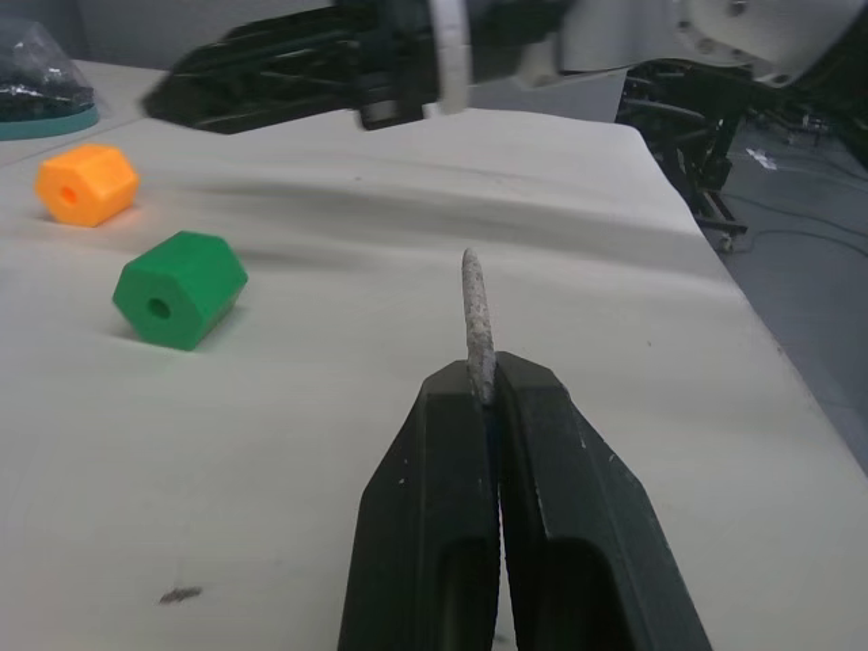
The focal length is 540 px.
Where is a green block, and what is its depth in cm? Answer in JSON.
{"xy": [179, 288], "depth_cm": 16.1}
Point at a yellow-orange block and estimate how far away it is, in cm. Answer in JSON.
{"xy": [86, 183], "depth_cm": 22.8}
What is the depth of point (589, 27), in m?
0.208
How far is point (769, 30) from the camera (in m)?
0.199
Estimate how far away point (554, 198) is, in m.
0.327
